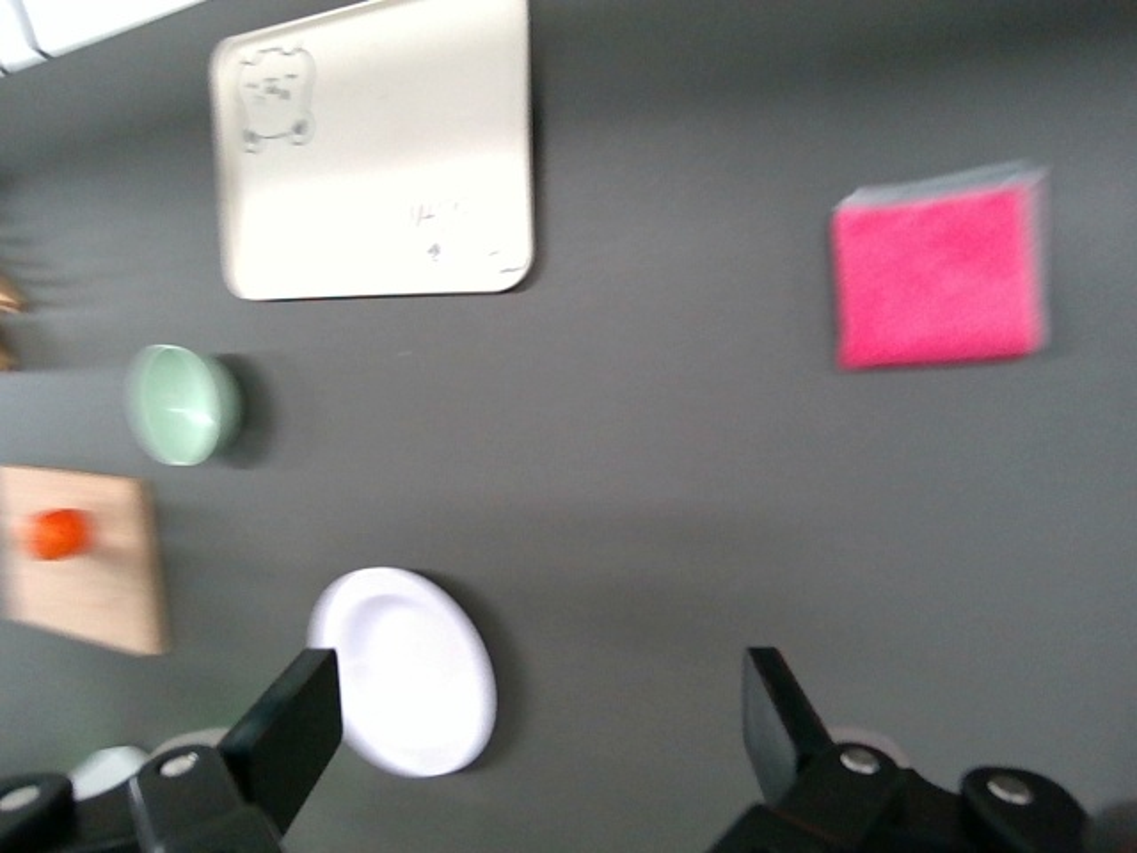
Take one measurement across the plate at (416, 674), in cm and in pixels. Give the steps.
Physical size ≈ 22.4 cm
Edges: (369, 570), (444, 773)
Apparent size = √((444 - 369)² + (773 - 570)²) = 216 px
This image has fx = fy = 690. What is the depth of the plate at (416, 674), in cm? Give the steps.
Depth = focal length · physical size / apparent size = 690 · 22.4 / 216 = 71.6 cm
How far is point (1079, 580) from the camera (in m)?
0.46
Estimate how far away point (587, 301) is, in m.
0.58
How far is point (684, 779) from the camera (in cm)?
60.8
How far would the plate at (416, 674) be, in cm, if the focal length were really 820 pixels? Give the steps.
Depth = focal length · physical size / apparent size = 820 · 22.4 / 216 = 85.0 cm
